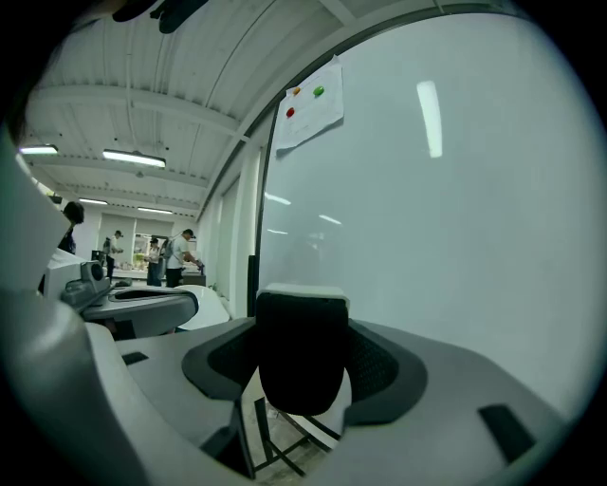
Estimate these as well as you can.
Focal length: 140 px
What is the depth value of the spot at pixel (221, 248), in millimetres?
Roughly 2609 mm from the viewpoint.
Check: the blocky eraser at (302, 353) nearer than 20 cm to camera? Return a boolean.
true
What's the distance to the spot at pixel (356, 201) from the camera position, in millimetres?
178 mm, roughly.
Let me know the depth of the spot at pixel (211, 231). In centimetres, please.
Looks like 280 cm.
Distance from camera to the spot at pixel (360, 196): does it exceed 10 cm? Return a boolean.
true
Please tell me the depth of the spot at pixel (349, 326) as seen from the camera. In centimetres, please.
About 9 cm.
